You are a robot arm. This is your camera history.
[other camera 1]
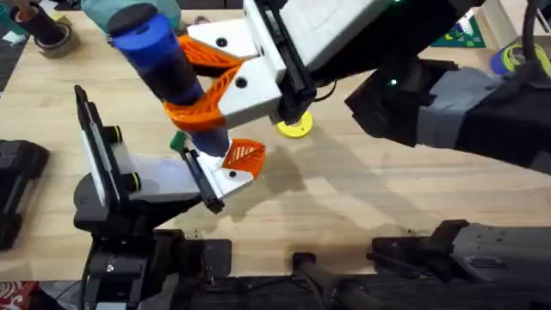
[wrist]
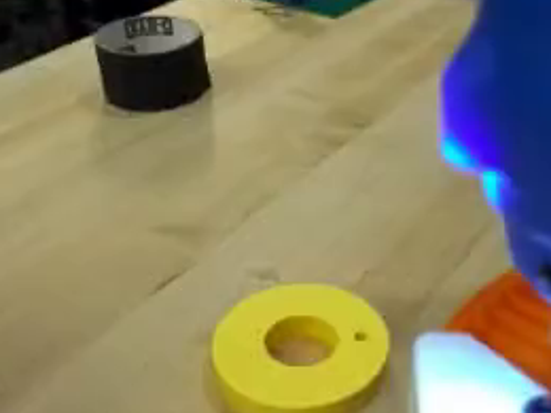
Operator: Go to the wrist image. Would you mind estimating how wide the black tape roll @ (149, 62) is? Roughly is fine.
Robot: 82 millimetres
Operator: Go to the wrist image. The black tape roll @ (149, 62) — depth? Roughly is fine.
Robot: 594 millimetres
